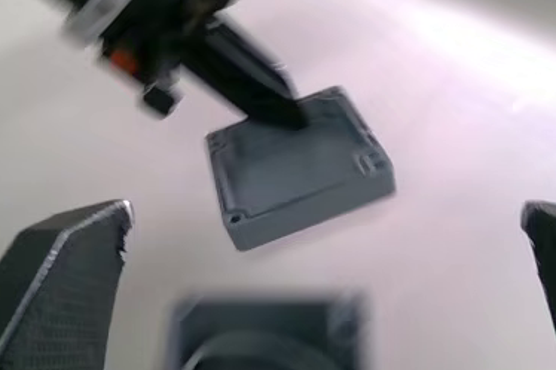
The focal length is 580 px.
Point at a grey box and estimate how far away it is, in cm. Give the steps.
Pixel: (283, 180)
Endpoints: (219, 195), (373, 137)
Span in the image = √((373 − 219)² + (195 − 137)²) = 165 px
True span ≈ 7.1 cm
Depth = focal length × true span ÷ span in the image = 580 × 7.1 ÷ 165 = 25.0 cm
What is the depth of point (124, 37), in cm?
24.1
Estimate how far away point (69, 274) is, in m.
0.07
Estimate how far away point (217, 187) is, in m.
0.25
